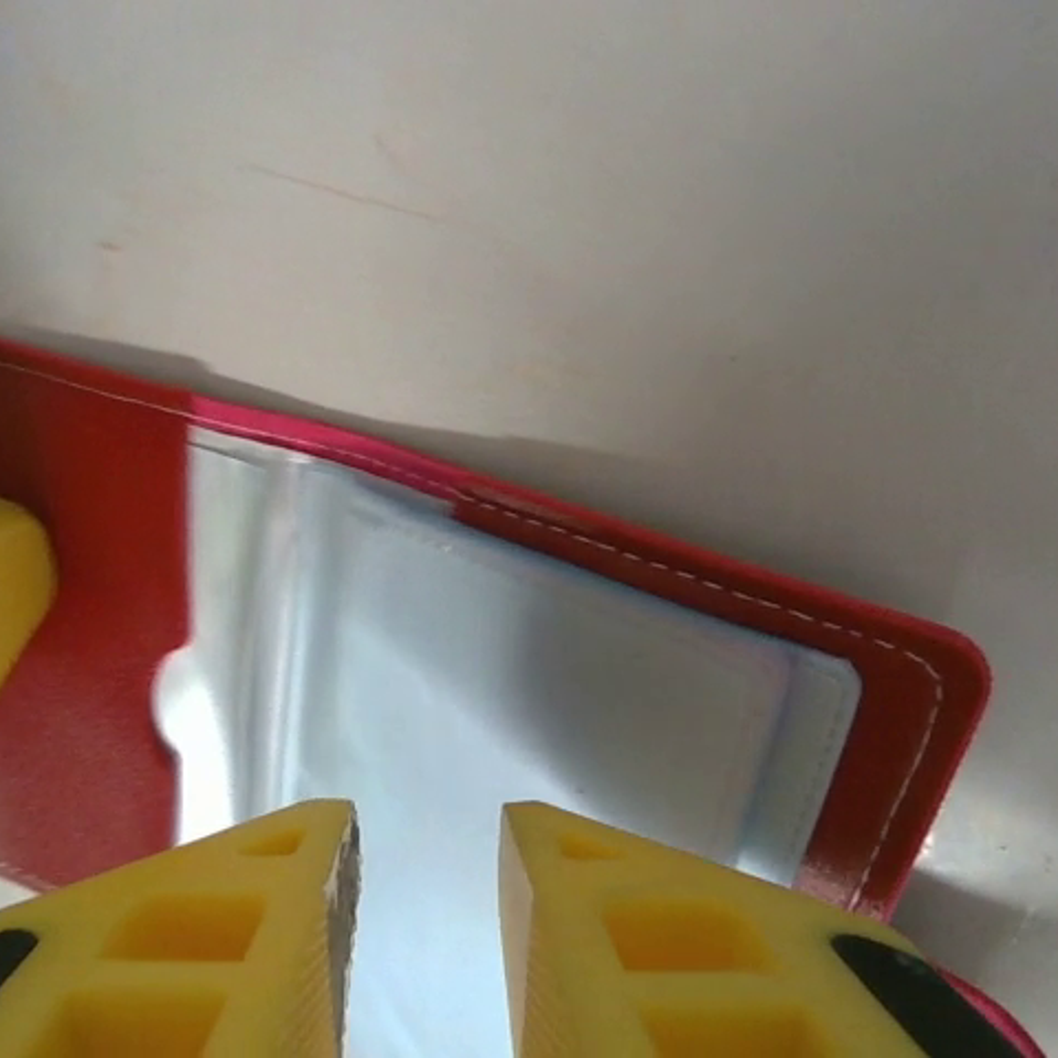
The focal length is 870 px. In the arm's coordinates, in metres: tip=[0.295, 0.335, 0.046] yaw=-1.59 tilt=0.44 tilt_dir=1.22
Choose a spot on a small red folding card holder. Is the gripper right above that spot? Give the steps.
Small red folding card holder: pixel (56, 794)
Spot straight below the gripper: (510, 718)
Error right in the image: about -0.085 m
Error up in the image: about -0.036 m
Image right, in the arm's axes = (cos(yaw), sin(yaw)) = (cos(-1.59), sin(-1.59)) = (-0.019, -1.000)
Image up, in the arm's axes = (-sin(yaw), cos(yaw)) = (1.000, -0.019)
Move = error right * image right + error up * image up = -0.085 * (-0.019, -1.000) + (-0.036) * (1.000, -0.019) = (-0.034, 0.086) m
New position = tip + move = (0.295, 0.335) + (-0.034, 0.086) = (0.261, 0.421) m
Distance to move = sqrt((-0.034)^2 + 0.086^2) = 0.092 m
Lined up (within 0.02 m)? 0.092 >= 0.02, so no
